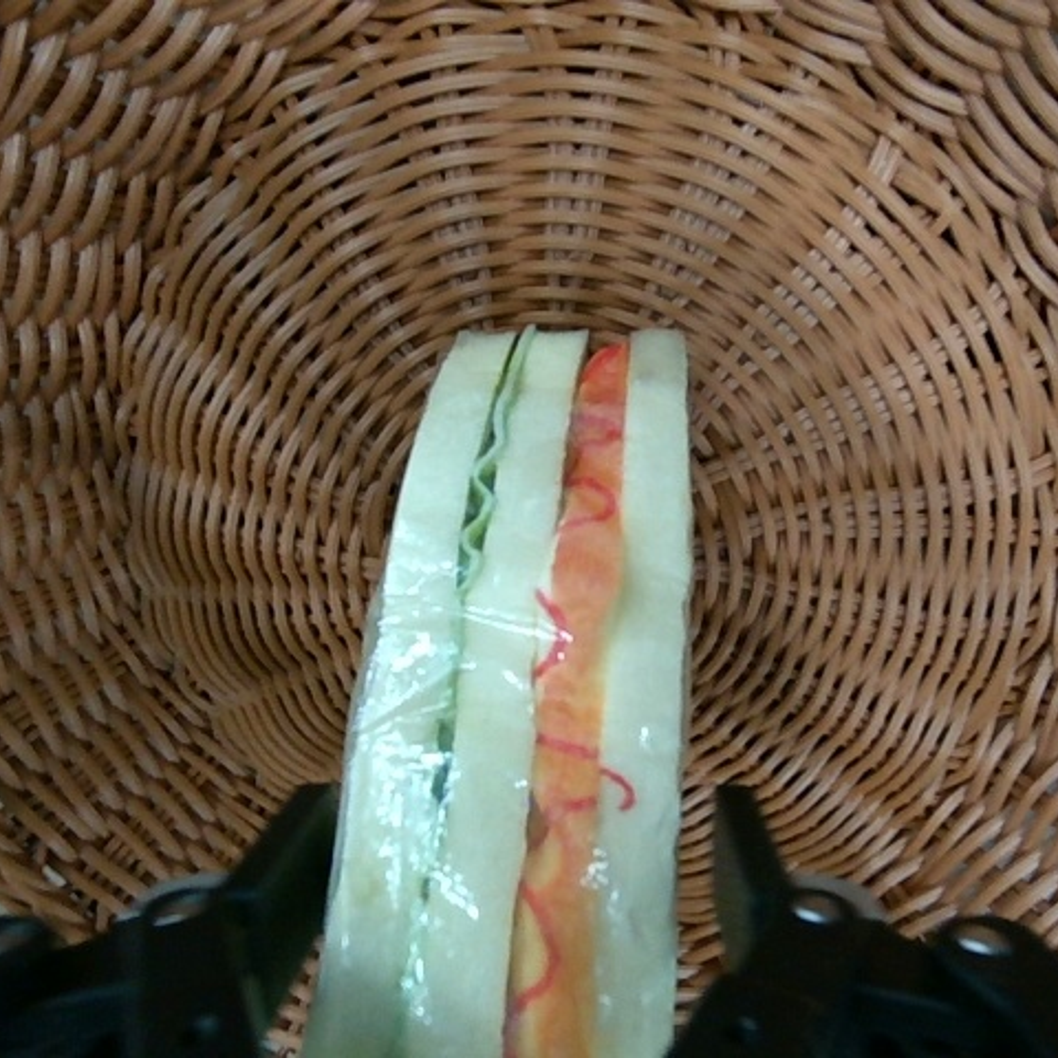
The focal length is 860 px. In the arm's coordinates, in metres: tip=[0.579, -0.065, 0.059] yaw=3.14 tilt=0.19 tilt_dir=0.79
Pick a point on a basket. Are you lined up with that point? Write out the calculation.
Basket: at (964, 243)
Spot straight below the gripper: (568, 700)
Offset right in the picture ≈ 0.080 m
Offset up in the picture ≈ 0.103 m
Picture right, in the arm's axes = (cos(yaw), sin(yaw)) = (cos(3.14), sin(3.14)) = (-1.000, 0.002)
Picture up, in the arm's axes = (-sin(yaw), cos(yaw)) = (-0.002, -1.000)
Move = offset right × picture right + offset up × picture up = 0.080 × (-1.000, 0.002) + 0.103 × (-0.002, -1.000) = (-0.080, -0.103) m
Target = tip + move = (0.579, -0.065) + (-0.080, -0.103) = (0.499, -0.168) m
Distance to move = √((-0.080)² + (-0.103)²) = 0.130 m
Lined up (within 0.02 m)? 0.130 ≥ 0.02, so no
